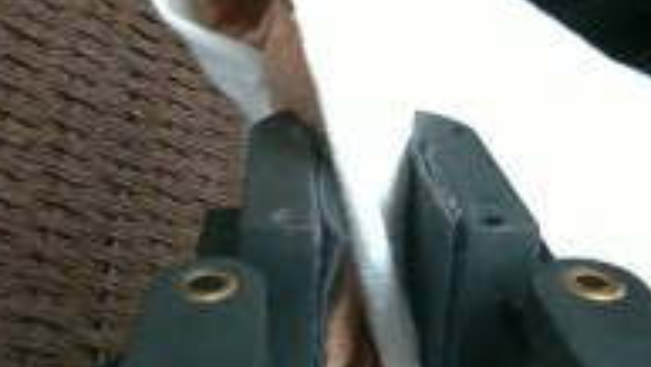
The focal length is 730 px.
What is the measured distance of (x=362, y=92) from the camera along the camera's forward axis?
9.7cm

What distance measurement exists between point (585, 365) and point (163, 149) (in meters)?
0.29

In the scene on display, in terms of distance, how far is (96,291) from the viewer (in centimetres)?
29.2

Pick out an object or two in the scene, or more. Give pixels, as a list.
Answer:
- cloth [457, 42]

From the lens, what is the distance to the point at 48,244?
28.3 cm

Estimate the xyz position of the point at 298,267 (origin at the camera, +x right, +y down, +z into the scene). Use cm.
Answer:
(-0.3, 0.9, 7.9)

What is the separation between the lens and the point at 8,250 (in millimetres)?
270

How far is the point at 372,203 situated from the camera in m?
0.10

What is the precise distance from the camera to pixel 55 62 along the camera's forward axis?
1.008 feet

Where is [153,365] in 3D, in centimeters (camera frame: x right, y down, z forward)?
(-1.4, 1.5, 6.2)

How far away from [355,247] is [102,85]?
0.26 metres

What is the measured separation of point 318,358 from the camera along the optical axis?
8.2 cm

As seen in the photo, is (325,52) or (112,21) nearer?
(325,52)

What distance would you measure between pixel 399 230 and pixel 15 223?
8.69 inches

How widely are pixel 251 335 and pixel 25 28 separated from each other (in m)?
0.28

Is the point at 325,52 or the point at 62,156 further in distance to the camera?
the point at 62,156

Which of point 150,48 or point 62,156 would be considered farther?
point 150,48

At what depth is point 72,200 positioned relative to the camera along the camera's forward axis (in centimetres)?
29.5
